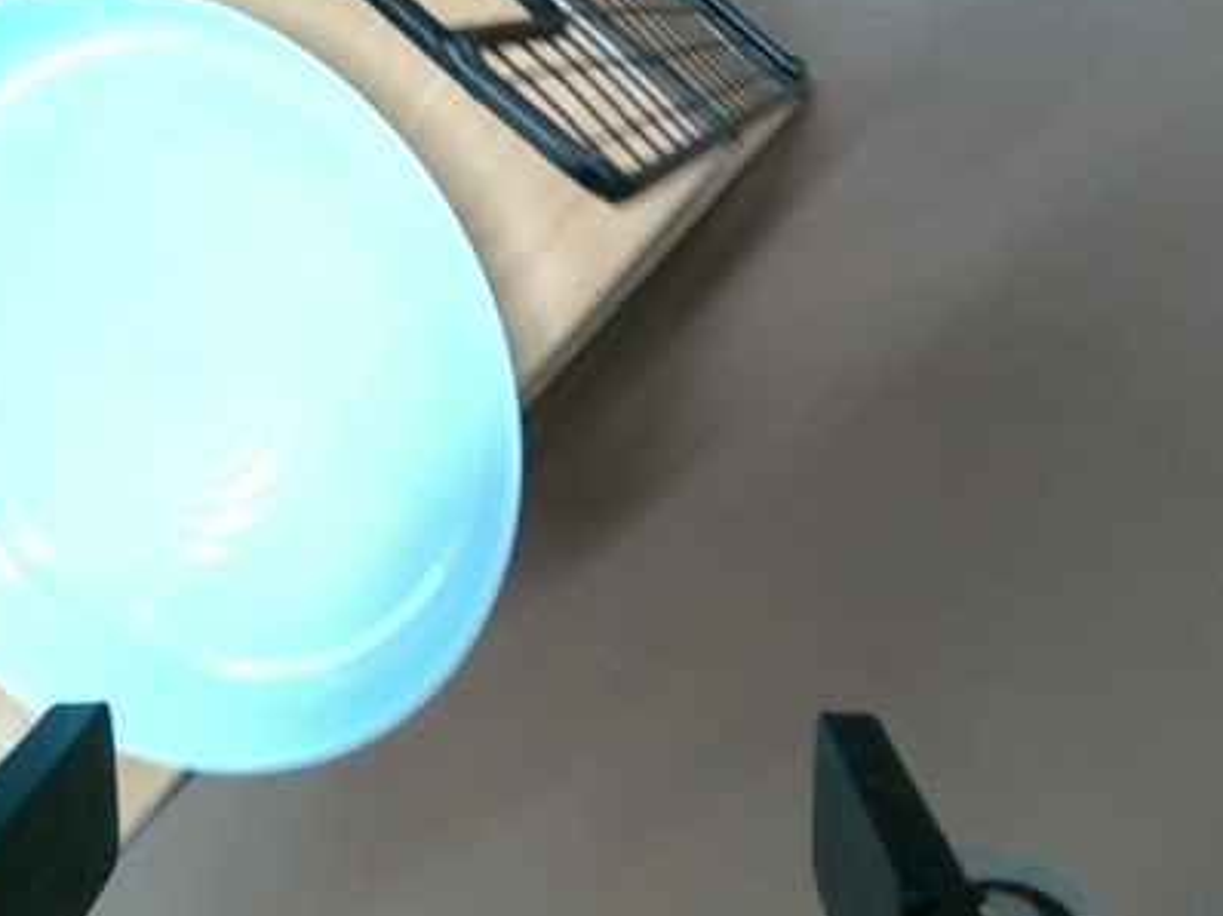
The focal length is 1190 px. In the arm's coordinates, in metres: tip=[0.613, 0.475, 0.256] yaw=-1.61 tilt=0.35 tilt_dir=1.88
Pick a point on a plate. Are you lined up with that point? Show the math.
Plate: pixel (164, 373)
Spot straight below the gripper: (761, 310)
Error right in the image: about -0.115 m
Error up in the image: about 0.018 m (as if seen from straight overhead; perspective puts the point's pixel below the landing spot)
Image right, in the arm's axes = (cos(yaw), sin(yaw)) = (cos(-1.61), sin(-1.61)) = (-0.039, -0.999)
Image up, in the arm's axes = (-sin(yaw), cos(yaw)) = (0.999, -0.039)
Move = error right * image right + error up * image up = -0.115 * (-0.039, -0.999) + 0.018 * (0.999, -0.039) = (0.022, 0.114) m
Target = tip + move = (0.613, 0.475) + (0.022, 0.114) = (0.635, 0.589) m
Length of the move = sqrt(0.022^2 + 0.114^2) = 0.116 m
Lined up (within 0.02 m)? 0.116 >= 0.02, so no
